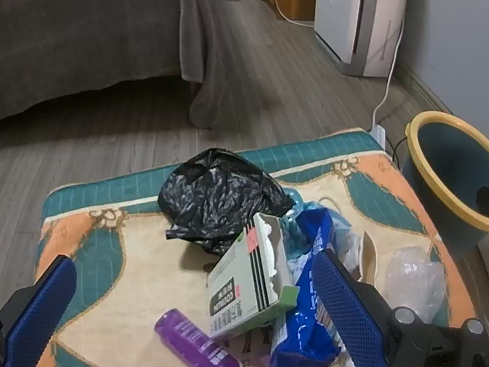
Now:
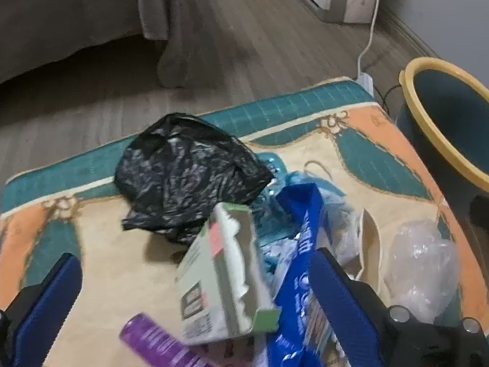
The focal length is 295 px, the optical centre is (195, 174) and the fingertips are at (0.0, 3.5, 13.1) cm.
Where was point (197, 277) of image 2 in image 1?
[230, 275]
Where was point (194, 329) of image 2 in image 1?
[223, 320]
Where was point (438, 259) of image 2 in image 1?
[425, 276]
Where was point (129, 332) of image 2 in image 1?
[162, 325]
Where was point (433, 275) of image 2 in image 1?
[422, 289]
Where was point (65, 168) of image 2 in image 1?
[111, 185]
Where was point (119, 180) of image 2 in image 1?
[163, 199]
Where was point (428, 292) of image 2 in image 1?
[417, 304]
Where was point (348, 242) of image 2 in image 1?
[351, 257]
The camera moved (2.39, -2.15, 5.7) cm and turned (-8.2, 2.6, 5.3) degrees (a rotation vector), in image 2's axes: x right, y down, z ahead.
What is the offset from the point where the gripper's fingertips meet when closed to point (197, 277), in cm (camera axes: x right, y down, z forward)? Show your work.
In image 1: (230, 275)
Lens distortion: small
With the camera's turn undone = (230, 275) rotated by (8.2, -2.6, -5.3) degrees = (222, 227)
Disparity in y = 227 - 277 = -50 px
Pixels from centre = 227 - 174 = 53 px
Depth = (focal length × move down - pixels from centre × move ahead) / disparity = (295 × (-2.15) - 53 × 5.7) / (-50) = (-634.25 - 302.1) / (-50) = -936.35 / (-50) = 18.7 cm
Right of the camera ≈ 0.1 cm
Down from the camera ≈ 6.8 cm
Offset = (right, down, depth) - fingertips = (0.1, 6.8, 18.7) - (0.0, 3.5, 13.1) = (0.1, 3.3, 5.6) cm
Is that point where the fingertips would close? no
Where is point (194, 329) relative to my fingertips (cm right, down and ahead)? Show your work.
In image 1: (223, 320)
Lens distortion: noticeable, but triangulation still works here
With the camera's turn undone = (223, 320) rotated by (8.2, -2.6, -5.3) degrees = (219, 268)
Disparity in y = 268 - 329 = -61 px
Pixels from centre = 268 - 174 = 94 px
Depth = (focal length × move down - pixels from centre × move ahead) / disparity = (295 × (-2.15) - 94 × 5.7) / (-61) = (-634.25 - 535.8) / (-61) = -1170.05 / (-61) = 19.2 cm
Right of the camera ≈ -0.1 cm
Down from the camera ≈ 11.3 cm
Offset = (right, down, depth) - fingertips = (-0.1, 11.3, 19.2) - (0.0, 3.5, 13.1) = (-0.1, 7.8, 6.1) cm
Is that point where the fingertips would close? no
